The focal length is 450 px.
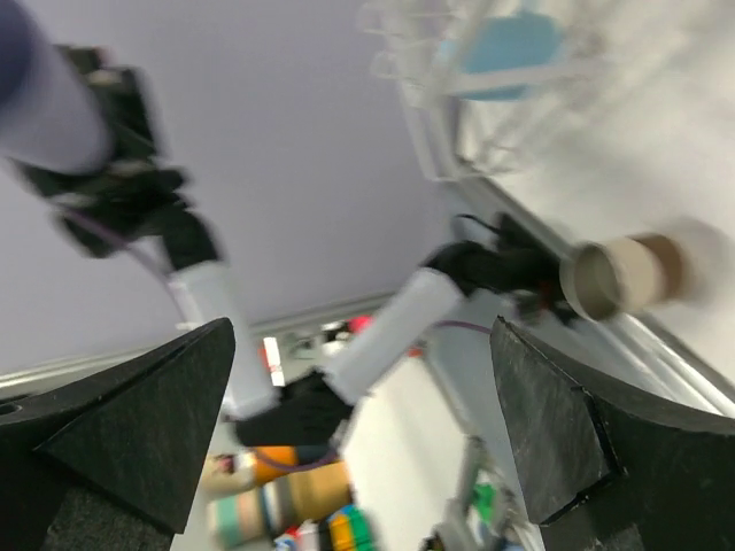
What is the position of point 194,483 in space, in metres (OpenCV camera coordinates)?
(-0.048, 0.056, 0.119)

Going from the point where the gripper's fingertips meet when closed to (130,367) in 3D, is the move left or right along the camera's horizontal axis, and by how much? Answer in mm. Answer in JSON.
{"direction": "left", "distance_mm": 49}

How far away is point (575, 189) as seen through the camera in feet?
1.755

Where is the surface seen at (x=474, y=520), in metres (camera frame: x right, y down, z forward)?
(0.232, 0.581, 1.051)

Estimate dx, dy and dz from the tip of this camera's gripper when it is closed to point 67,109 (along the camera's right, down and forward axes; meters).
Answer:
(-0.199, -0.127, 0.146)

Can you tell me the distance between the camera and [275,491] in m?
2.449

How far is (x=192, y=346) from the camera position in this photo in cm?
11.7

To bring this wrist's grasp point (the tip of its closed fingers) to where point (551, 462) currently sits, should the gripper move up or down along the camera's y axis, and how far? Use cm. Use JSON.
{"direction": "down", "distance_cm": 2.2}

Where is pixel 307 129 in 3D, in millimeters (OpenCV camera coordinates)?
(-110, -229, 717)

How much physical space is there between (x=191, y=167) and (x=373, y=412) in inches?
93.87

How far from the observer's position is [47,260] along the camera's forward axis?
0.711 meters

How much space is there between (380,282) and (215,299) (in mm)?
507

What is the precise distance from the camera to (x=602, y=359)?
54.3 centimetres

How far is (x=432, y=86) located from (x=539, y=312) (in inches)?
17.14

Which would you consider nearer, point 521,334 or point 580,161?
point 521,334

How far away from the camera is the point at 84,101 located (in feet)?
1.031

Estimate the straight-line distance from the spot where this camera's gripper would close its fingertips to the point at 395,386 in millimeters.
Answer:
2843

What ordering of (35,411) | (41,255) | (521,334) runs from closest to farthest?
(35,411), (521,334), (41,255)

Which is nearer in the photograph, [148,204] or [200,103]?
[148,204]

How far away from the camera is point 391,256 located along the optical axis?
0.920 m

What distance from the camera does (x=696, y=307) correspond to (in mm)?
409

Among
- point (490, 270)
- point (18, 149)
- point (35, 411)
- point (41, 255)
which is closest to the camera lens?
point (35, 411)

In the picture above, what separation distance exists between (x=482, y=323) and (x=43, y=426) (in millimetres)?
818

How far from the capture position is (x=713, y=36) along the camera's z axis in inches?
13.82

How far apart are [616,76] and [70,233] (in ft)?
1.874

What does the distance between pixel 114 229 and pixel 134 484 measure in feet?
1.462
